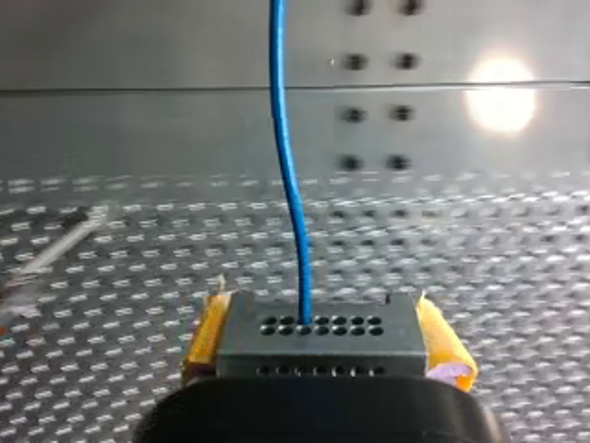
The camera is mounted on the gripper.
In camera coordinates, the spot at pixel (519, 368) has a depth of 15.4 inches.
The segment joining the spot at pixel (67, 357) and the spot at pixel (548, 268) has a length of 13.1 inches.
The straight-line distance between the spot at pixel (581, 240) and the spot at pixel (519, 368) is 3.9 inches.
The estimated depth of the spot at pixel (249, 168) from the camera is 13.9 inches.
